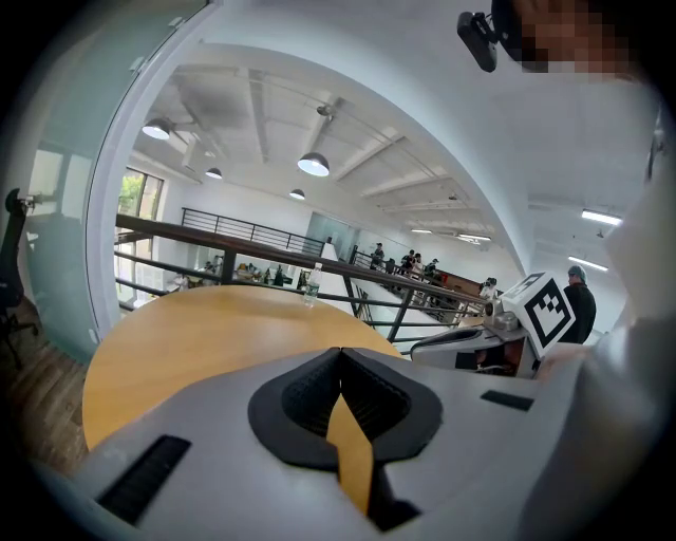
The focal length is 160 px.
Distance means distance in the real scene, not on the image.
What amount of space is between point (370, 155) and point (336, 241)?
3860 millimetres

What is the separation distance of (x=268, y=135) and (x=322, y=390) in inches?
218.88

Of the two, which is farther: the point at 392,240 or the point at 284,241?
the point at 392,240

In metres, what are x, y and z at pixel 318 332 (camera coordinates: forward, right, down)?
(0.598, -0.078, 0.247)

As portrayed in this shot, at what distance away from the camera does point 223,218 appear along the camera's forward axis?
4929mm

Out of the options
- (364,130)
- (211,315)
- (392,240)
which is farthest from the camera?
(392,240)

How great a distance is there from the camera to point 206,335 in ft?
1.217

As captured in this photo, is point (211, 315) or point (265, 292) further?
point (265, 292)

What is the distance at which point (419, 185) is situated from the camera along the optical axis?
4170 millimetres

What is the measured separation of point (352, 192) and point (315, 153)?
4487mm

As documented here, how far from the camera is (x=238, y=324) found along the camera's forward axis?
0.477m

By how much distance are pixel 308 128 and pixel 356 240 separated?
4.749 meters

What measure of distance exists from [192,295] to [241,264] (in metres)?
5.370

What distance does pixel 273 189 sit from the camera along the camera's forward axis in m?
5.415

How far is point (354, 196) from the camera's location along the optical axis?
6.476 m

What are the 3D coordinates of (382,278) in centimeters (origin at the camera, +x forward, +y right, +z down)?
(112.3, 32.2, 6.5)

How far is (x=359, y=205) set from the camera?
6644mm

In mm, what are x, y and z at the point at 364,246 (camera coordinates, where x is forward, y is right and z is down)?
(6969, 1185, -1009)

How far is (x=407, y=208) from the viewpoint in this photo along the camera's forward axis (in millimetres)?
5819

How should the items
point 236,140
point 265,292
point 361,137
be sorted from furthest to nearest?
point 236,140
point 361,137
point 265,292

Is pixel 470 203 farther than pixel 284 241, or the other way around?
pixel 284 241

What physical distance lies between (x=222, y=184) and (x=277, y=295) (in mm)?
6425

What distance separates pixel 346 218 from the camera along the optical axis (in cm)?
660.3
